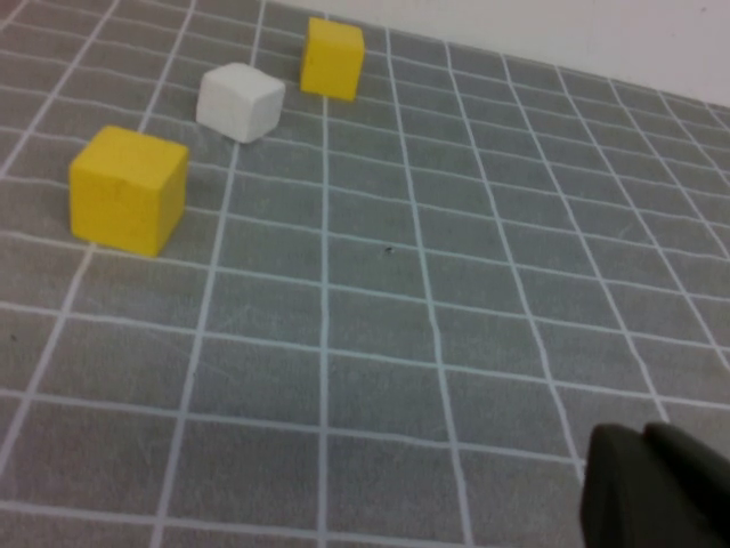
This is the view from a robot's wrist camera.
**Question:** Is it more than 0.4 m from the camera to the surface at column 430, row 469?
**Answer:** nope

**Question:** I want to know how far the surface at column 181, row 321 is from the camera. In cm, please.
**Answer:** 24.8 cm

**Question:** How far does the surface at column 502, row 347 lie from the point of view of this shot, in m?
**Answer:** 0.282 m

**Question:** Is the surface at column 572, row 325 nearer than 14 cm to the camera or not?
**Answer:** nope

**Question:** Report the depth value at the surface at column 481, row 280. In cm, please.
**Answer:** 31.1 cm

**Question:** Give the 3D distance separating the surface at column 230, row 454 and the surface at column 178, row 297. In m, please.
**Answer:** 0.069 m

